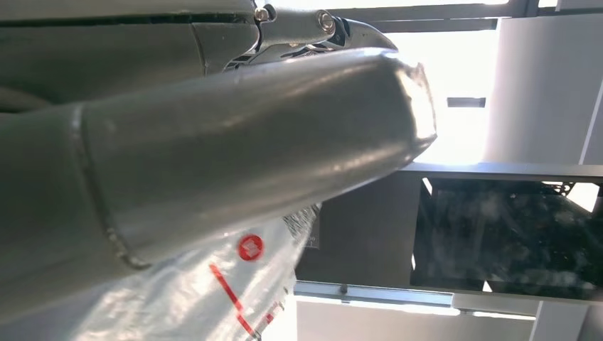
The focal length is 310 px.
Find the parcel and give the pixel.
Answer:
[214,291]

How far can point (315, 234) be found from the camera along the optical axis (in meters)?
0.358

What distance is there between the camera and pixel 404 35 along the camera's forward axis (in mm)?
2271
